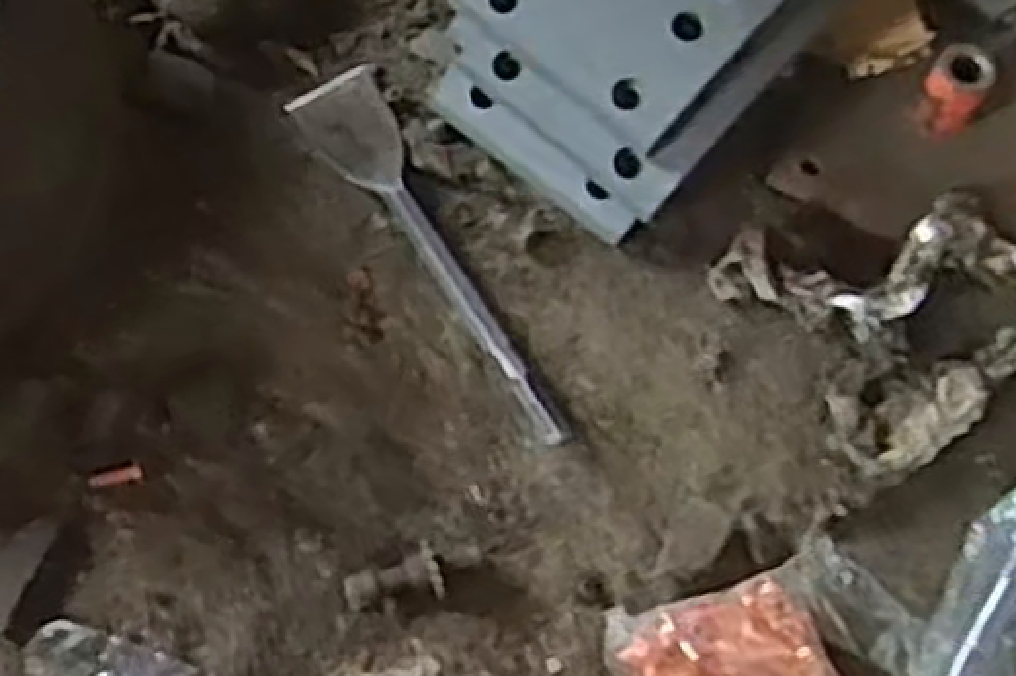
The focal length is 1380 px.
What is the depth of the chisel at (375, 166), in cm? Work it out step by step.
Edge pixels: (338, 75), (544, 444)
Actual size ≈ 21.9 cm
Apparent size = √((544 - 338)² + (444 - 75)²) = 423 px
Distance from the camera = focal length × actual size / apparent size = 1380 × 21.9 / 423 = 71.4 cm
